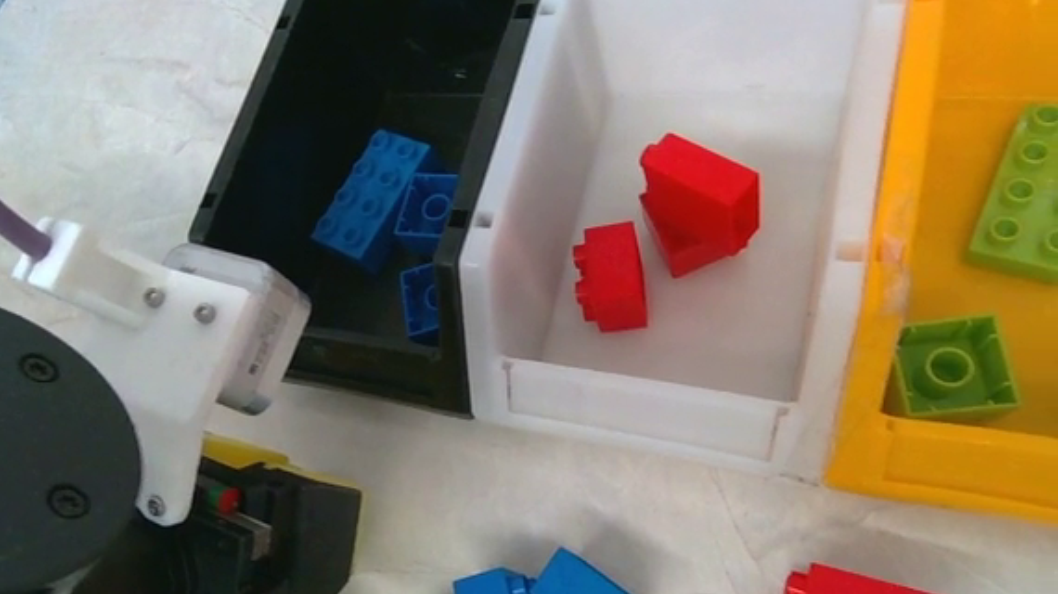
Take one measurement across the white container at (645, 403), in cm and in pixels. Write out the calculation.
True span ≈ 11.9 cm
Edges: (494, 150), (870, 209)
Apparent span = √((870 - 494)² + (209 - 150)²) = 381 px
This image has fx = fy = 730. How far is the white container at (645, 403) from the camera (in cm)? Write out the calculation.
Distance = focal length × true span / apparent span = 730 × 11.9 / 381 = 22.8 cm
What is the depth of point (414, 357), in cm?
27.9
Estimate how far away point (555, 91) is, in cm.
27.0
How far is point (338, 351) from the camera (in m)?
0.295
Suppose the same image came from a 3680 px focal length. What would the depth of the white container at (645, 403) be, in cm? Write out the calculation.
Distance = focal length × true span / apparent span = 3680 × 11.9 / 381 = 114.9 cm
